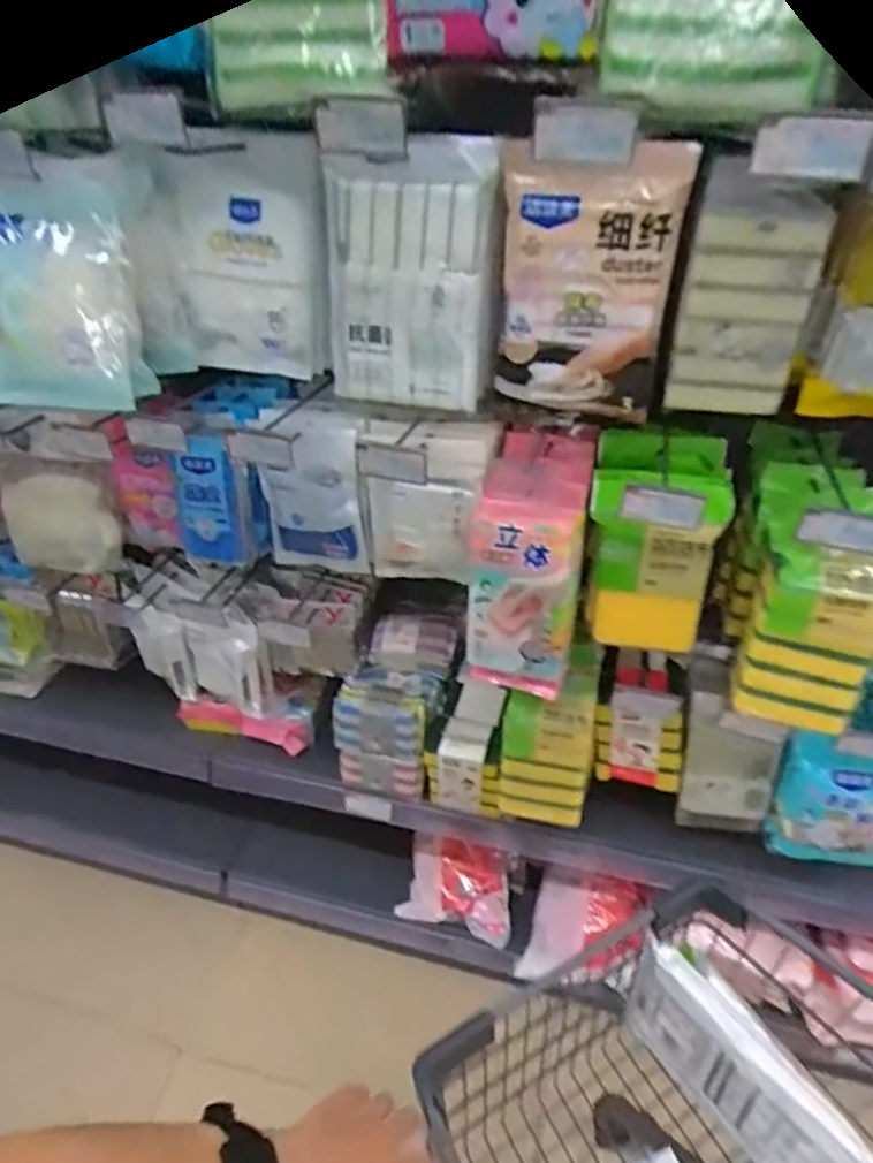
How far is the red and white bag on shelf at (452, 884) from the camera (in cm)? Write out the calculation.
Edge pixels: (396, 905), (509, 940)
Actual size ≈ 19.8 cm
Apparent size = √((509 − 396)² + (940 − 905)²) = 118 px
Focal length ≈ 700 px
Depth = focal length × actual size ÷ apparent size = 700 × 19.8 ÷ 118 = 117.5 cm
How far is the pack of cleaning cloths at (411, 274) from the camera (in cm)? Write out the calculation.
Edge pixels: (409, 137), (421, 408)
Actual size ≈ 28.2 cm
Apparent size = √((421 − 409)² + (408 − 137)²) = 271 px
Depth = focal length × actual size ÷ apparent size = 700 × 28.2 ÷ 271 = 72.8 cm
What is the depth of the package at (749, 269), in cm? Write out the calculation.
Edge pixels: (748, 156), (681, 410)
Actual size ≈ 25.1 cm
Apparent size = √((748 − 681)² + (410 − 156)²) = 263 px
Depth = focal length × actual size ÷ apparent size = 700 × 25.1 ÷ 263 = 66.8 cm
